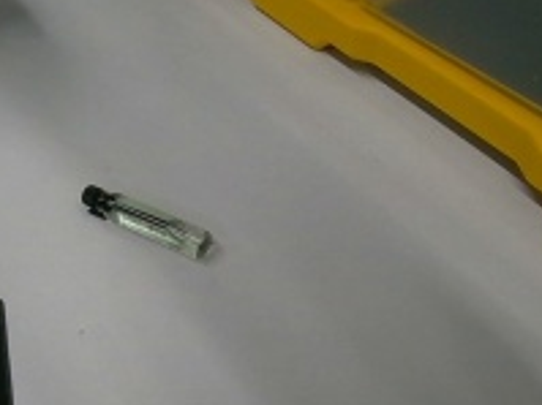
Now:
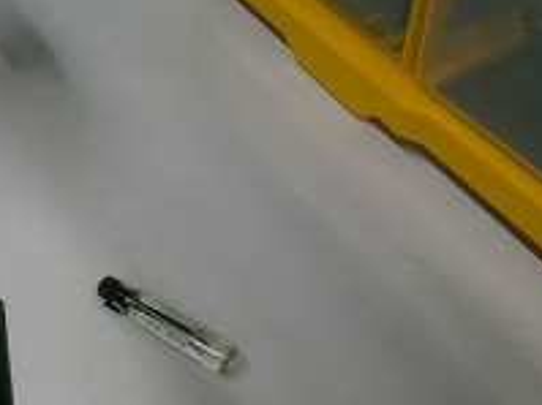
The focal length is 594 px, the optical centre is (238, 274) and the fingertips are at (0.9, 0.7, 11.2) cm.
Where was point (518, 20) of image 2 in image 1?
out of view
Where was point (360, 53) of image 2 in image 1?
out of view
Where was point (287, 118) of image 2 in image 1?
[248, 53]
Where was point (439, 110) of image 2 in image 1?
[384, 27]
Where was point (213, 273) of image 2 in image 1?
[187, 179]
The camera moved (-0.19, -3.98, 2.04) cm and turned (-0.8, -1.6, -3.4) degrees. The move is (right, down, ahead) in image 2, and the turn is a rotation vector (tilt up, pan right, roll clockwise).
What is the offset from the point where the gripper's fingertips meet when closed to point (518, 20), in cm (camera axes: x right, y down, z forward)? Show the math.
In image 1: out of view, so can't triangulate
Estimated depth ≈ 17.6 cm
Right of the camera = (x - centre x) × depth / focal length = (518 - 238) × 17.6 / 594 = 8.3 cm
Down from the camera = (y - centre y) × depth / focal length = (20 - 274) × 17.6 / 594 = -7.5 cm
From the fingertips = (right, down, depth) - fingertips = (8.3, -7.5, 17.6) - (0.9, 0.7, 11.2) = (7.4, -8.2, 6.4) cm
Is that point where the fingertips would close? no
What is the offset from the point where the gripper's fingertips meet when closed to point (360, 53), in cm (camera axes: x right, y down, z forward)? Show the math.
In image 1: out of view, so can't triangulate
Estimated depth ≈ 23.6 cm
Right of the camera = (x - centre x) × depth / focal length = (360 - 238) × 23.6 / 594 = 4.8 cm
Down from the camera = (y - centre y) × depth / focal length = (53 - 274) × 23.6 / 594 = -8.8 cm
From the fingertips = (right, down, depth) - fingertips = (4.8, -8.8, 23.6) - (0.9, 0.7, 11.2) = (3.9, -9.5, 12.4) cm
Is that point where the fingertips would close? no
